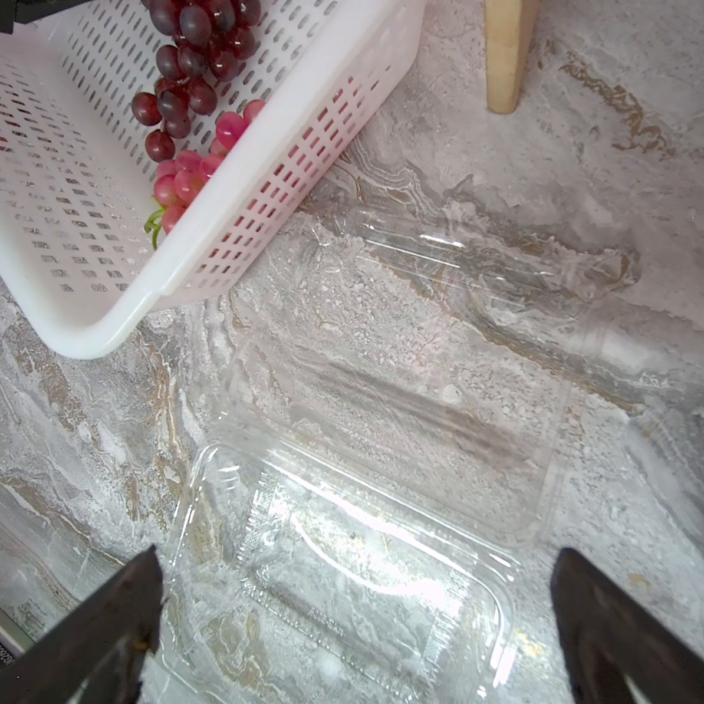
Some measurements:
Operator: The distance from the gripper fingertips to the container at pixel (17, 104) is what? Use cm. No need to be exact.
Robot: ~37cm.
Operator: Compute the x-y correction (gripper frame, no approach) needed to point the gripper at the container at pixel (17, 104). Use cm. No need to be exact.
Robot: 24cm left, 11cm up.
